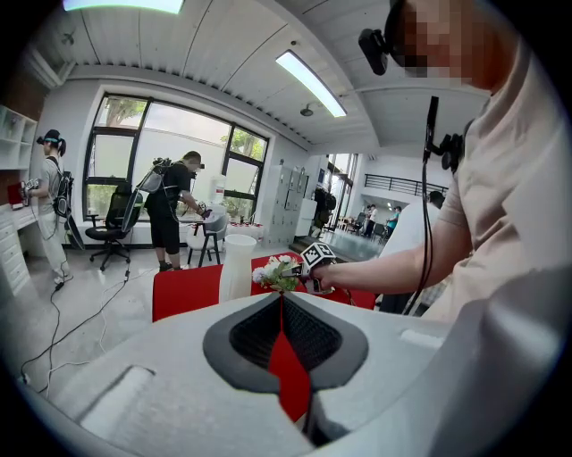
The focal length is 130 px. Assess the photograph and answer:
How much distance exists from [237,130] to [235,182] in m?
1.16

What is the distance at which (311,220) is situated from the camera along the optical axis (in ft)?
12.13

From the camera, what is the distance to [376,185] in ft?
14.27

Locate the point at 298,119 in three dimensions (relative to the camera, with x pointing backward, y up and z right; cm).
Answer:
(-239.8, 224.7, 32.5)

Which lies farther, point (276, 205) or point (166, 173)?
point (276, 205)

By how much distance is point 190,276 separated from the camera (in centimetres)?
47.2

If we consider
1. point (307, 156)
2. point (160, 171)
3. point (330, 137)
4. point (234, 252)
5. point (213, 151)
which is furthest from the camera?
point (307, 156)

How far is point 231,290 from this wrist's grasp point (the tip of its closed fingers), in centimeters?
27.1

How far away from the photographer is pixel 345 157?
13.406 feet

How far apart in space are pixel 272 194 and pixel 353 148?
7.058ft

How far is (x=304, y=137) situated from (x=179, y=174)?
10.562ft

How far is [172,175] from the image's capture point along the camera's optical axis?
43.17 inches

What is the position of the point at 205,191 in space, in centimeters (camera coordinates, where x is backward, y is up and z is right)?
(-254.4, 71.8, -160.4)

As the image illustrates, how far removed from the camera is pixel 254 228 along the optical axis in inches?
114.08

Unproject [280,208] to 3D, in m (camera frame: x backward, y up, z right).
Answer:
(-2.933, 0.386, -0.053)

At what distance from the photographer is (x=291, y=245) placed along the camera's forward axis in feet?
11.21

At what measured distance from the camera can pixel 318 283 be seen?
0.40 m

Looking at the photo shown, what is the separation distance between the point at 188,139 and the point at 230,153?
0.89 m

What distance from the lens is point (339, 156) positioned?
4.05 metres

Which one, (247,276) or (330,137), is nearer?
(247,276)

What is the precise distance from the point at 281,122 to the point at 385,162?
13.884ft

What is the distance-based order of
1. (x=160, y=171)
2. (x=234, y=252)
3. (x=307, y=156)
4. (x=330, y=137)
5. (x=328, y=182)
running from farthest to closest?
(x=328, y=182)
(x=307, y=156)
(x=330, y=137)
(x=160, y=171)
(x=234, y=252)

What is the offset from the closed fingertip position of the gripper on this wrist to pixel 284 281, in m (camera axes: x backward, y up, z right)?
(-0.389, -0.162, 0.000)

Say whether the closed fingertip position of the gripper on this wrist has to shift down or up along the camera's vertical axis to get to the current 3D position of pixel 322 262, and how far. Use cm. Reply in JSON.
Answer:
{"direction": "down", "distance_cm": 6.5}

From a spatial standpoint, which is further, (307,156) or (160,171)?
(307,156)

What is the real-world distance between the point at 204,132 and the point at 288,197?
222.8cm

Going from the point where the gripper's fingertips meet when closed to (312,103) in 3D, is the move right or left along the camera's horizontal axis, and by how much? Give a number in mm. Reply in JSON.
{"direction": "right", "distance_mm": 498}
